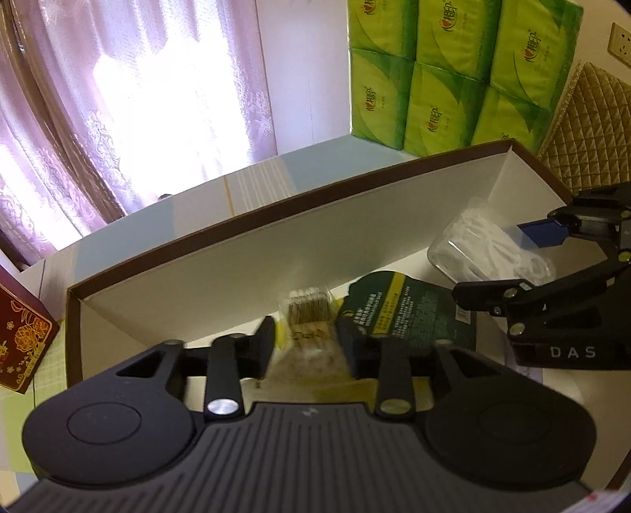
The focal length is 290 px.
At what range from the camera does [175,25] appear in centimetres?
71.1

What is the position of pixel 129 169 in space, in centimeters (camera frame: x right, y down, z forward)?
(-75.0, -34.2, 102.3)

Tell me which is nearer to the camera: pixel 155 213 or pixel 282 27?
pixel 155 213

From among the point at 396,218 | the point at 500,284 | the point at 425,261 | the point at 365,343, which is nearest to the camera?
the point at 365,343

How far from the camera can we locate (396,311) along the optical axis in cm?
21.5

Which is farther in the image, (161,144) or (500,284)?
(161,144)

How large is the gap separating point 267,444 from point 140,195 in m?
1.353

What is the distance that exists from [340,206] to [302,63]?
0.755 m

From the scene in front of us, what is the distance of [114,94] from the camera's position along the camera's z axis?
30.69 inches

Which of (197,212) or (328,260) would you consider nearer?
(328,260)

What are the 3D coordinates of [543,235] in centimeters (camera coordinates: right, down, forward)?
(15.3, -1.1, 14.8)

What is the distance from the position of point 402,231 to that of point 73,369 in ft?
0.801

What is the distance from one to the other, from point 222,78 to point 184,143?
0.316 meters

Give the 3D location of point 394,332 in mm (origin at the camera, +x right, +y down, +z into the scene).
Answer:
(60, 57, 198)

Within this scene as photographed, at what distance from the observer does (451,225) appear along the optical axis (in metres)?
0.169

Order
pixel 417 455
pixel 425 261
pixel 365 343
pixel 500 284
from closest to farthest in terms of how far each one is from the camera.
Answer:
pixel 417 455 → pixel 365 343 → pixel 500 284 → pixel 425 261

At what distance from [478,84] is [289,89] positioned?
80.6cm

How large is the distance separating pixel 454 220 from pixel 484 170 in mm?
79

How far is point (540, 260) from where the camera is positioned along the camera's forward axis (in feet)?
0.480

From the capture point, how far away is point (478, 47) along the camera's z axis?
20.5 cm

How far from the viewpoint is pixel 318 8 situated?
1.642 ft

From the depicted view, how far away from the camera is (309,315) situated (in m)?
0.152

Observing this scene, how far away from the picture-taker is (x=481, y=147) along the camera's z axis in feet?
0.619
